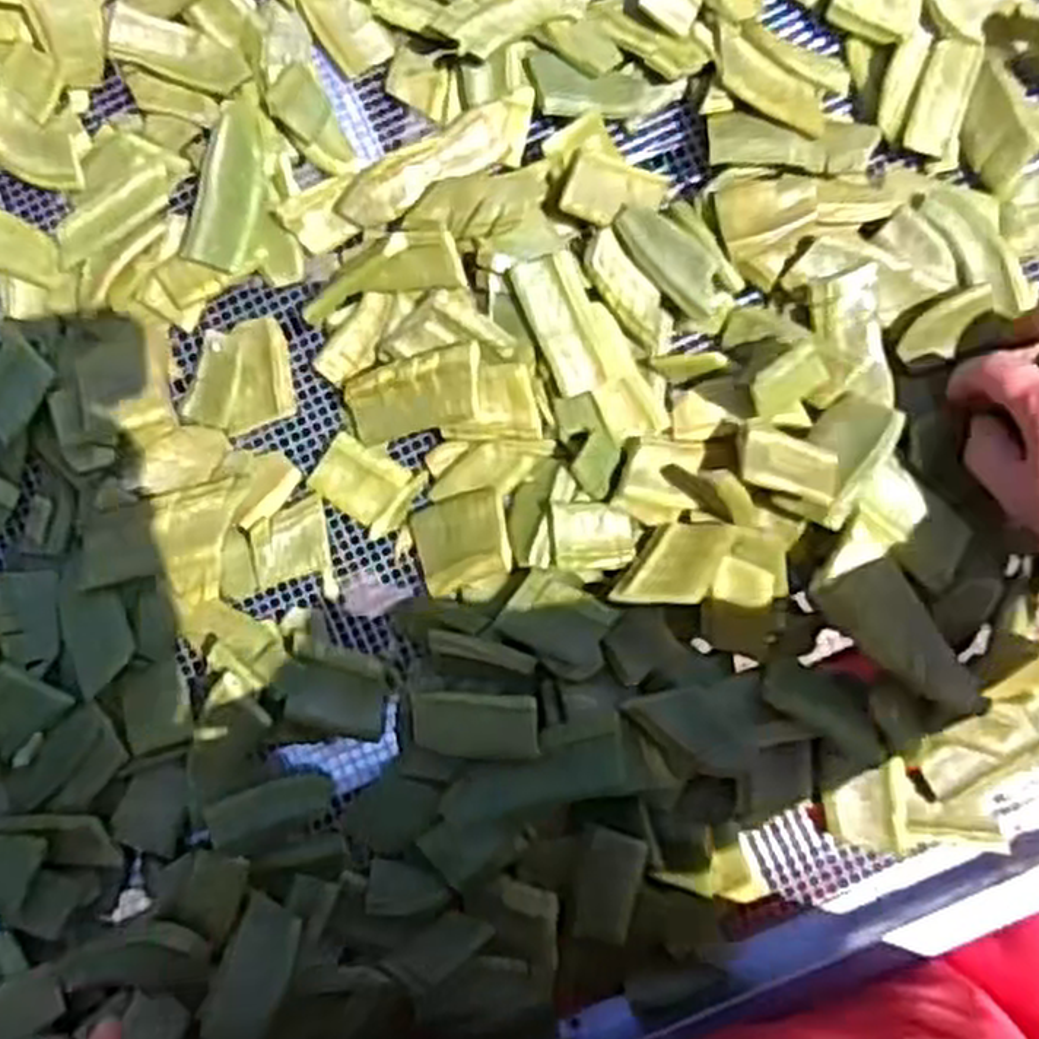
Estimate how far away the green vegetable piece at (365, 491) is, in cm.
57.6
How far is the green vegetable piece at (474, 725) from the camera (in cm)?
54.1
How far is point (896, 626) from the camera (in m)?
0.513
